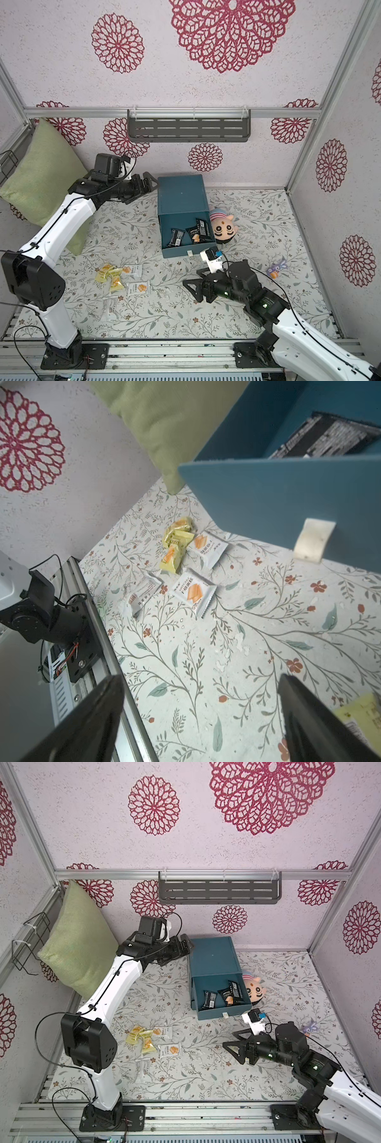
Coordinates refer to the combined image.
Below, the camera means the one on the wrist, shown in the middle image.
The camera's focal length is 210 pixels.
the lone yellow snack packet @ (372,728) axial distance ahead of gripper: 42 mm.
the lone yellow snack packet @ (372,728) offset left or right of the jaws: Right by 144 mm.
